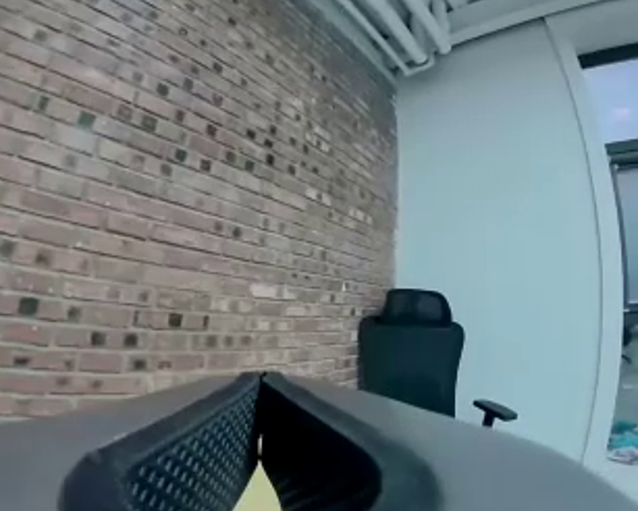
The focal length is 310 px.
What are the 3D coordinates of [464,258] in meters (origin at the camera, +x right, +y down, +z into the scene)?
(0.774, 0.027, 1.642)

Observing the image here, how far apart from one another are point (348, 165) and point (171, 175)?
36.59 inches

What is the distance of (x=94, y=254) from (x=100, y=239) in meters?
0.039

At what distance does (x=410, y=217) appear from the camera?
186.8 centimetres

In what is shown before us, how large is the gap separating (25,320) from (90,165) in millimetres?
398

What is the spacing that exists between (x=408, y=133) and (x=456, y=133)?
0.316 meters

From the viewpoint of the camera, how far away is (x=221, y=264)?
0.926 meters

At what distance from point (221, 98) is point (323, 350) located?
1.064 meters

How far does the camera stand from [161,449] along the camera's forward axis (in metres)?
0.059

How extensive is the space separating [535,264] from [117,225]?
5.672ft

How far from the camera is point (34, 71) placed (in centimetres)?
46.9

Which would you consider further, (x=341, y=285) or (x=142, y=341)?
(x=341, y=285)

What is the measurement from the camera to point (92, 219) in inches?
24.50

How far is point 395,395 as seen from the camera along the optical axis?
1445 mm

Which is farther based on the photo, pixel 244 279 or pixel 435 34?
pixel 435 34

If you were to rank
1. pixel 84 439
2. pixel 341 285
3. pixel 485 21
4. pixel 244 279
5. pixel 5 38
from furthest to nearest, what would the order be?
1. pixel 485 21
2. pixel 341 285
3. pixel 244 279
4. pixel 5 38
5. pixel 84 439

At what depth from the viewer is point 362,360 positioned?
1502 millimetres

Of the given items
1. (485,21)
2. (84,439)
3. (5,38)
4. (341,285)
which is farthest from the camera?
(485,21)

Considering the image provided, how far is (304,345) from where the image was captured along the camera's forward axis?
1.237m

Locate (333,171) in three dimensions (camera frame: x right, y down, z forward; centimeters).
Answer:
(7.2, -38.0, 139.5)

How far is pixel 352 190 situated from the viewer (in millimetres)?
1518

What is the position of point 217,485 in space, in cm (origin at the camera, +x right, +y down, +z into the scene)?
(-2.7, 6.9, 8.0)

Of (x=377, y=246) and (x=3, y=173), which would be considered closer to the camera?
(x=3, y=173)
